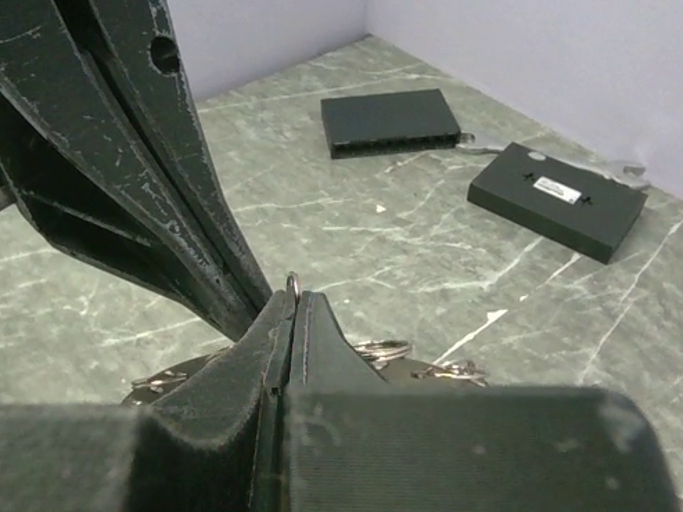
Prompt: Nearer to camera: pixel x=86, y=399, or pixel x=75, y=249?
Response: pixel x=75, y=249

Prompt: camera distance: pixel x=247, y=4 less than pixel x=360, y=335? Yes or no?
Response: no

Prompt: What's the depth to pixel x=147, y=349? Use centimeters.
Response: 53.4 centimeters

